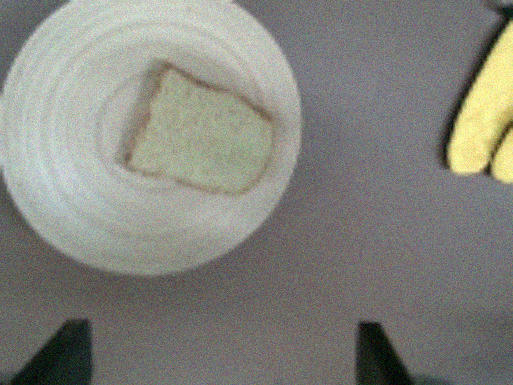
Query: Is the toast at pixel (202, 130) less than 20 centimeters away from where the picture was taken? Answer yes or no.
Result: no
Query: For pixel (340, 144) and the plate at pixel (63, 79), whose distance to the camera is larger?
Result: pixel (340, 144)
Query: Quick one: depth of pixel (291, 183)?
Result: 57.8 centimeters
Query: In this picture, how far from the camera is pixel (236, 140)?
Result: 48.4 centimeters
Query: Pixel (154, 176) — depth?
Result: 49.4 centimeters
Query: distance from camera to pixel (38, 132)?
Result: 41.7 centimeters
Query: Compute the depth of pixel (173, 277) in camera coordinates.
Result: 56.8 centimeters
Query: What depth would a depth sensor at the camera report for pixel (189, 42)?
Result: 44.3 centimeters
